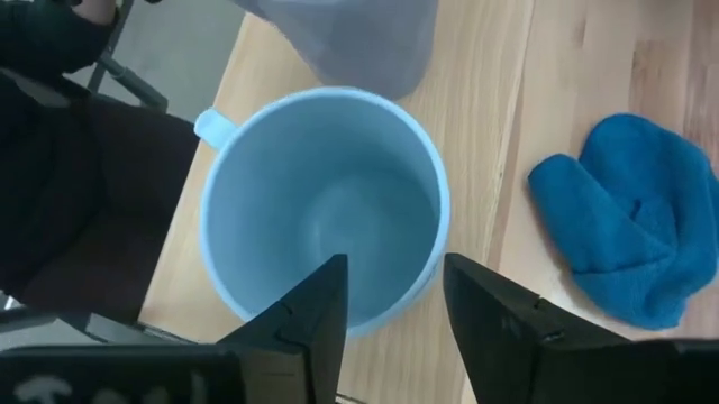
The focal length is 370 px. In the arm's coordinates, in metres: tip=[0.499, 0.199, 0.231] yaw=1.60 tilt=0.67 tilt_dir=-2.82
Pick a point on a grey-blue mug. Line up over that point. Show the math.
Grey-blue mug: at (360, 40)
Where the gripper would land: (418, 283)
Error right in the picture: about -0.016 m
Error up in the picture: about 0.100 m
Picture right, in the arm's axes = (cos(yaw), sin(yaw)) = (cos(1.60), sin(1.60)) = (-0.029, 1.000)
Picture up, in the arm's axes = (-sin(yaw), cos(yaw)) = (-1.000, -0.029)
Move = error right * picture right + error up * picture up = -0.016 * (-0.029, 1.000) + 0.100 * (-1.000, -0.029) = (-0.100, -0.019) m
Goal = tip + move = (0.499, 0.199) + (-0.100, -0.019) = (0.399, 0.180) m
Length of the move = sqrt((-0.100)^2 + (-0.019)^2) = 0.102 m
Already lined up (within 0.02 m)? 0.102 >= 0.02, so no
